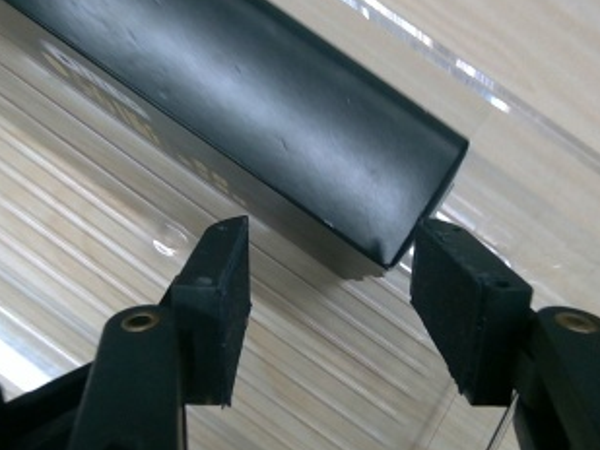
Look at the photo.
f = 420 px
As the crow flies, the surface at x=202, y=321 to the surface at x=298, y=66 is 7.9 cm.
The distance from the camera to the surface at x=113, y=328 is 6.5 cm.
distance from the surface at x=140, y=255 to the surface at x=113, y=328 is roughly 10.5 cm
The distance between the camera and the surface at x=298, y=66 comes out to 11.9 cm.
